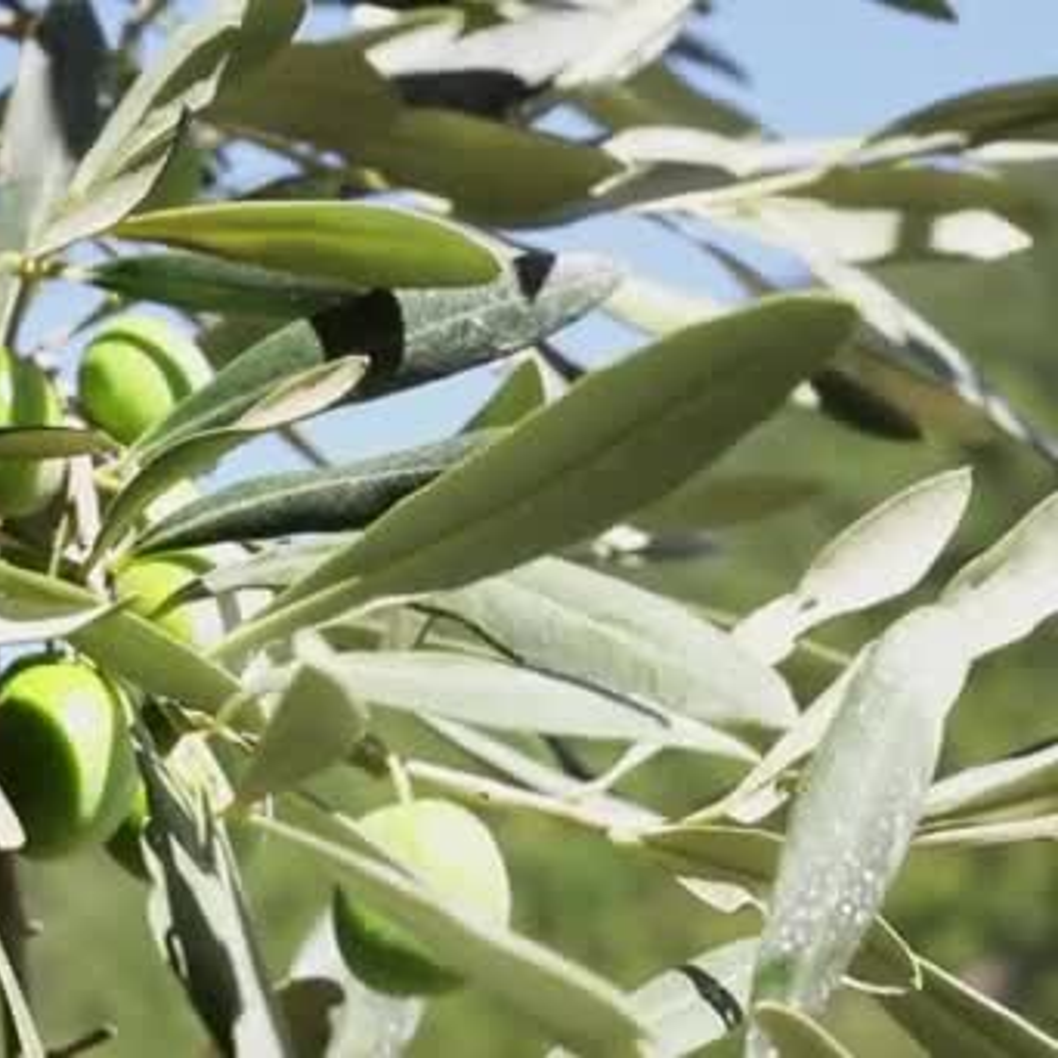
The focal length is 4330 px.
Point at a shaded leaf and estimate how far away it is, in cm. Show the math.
Position in the image: (580, 459)
Edge pixels: (227, 651), (852, 310)
Size in pixels = √((852 - 227)² + (651 - 310)²) = 712 px
Real size ≈ 6.5 cm
Depth = focal length · real size / size in pixels = 4330 · 6.5 / 712 = 39.5 cm
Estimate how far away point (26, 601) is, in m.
0.429
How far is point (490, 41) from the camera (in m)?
0.538
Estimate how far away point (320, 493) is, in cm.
44.5
